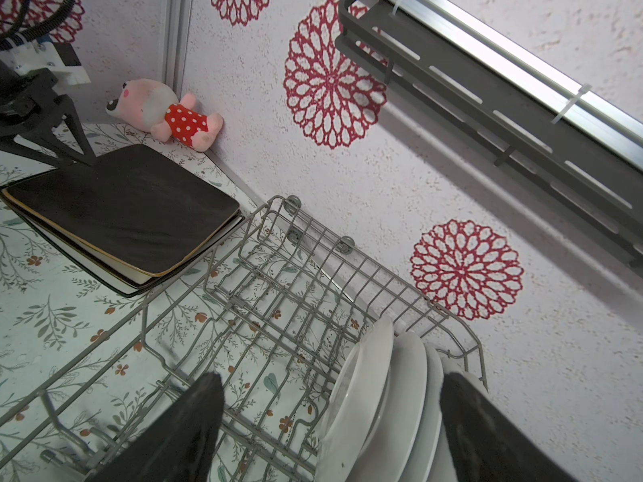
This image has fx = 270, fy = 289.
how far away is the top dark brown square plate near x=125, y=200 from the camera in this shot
Approximately 392 millimetres.
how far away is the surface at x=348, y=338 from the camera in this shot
Approximately 455 millimetres.
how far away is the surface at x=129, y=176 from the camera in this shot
Approximately 420 millimetres.
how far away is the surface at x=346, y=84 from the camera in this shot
Approximately 444 millimetres.
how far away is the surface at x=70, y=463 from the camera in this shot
Approximately 250 millimetres.
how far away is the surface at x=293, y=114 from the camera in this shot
Approximately 520 millimetres.
